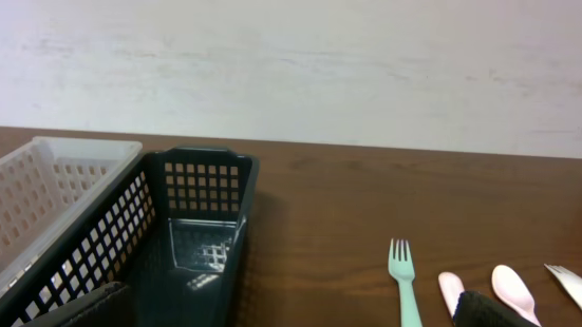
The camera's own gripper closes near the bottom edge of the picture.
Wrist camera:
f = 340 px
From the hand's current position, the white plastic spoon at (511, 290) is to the right.
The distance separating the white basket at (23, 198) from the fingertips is 36.8 cm.
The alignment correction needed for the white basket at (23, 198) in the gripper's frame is 27.3 cm left and 8.1 cm down.
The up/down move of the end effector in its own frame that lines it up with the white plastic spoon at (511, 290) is 14.8 cm down.
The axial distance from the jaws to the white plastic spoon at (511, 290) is 17.9 cm.
